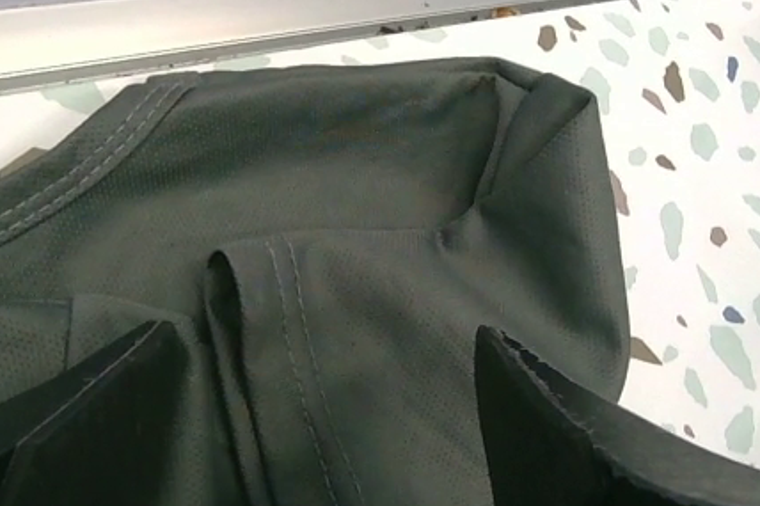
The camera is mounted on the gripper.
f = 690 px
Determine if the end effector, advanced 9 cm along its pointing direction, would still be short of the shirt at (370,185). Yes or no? no
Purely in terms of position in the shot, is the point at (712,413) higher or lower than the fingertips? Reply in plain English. The point at (712,413) is lower in the shot.
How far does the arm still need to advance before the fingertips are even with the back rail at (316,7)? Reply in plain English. Still 12.8 cm.
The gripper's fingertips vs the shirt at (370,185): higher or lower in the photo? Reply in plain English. The gripper's fingertips are lower in the photo.
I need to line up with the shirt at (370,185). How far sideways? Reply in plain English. I'd say 1.1 cm to the right.
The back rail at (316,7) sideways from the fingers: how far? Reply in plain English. I'd say 0.6 cm to the left.
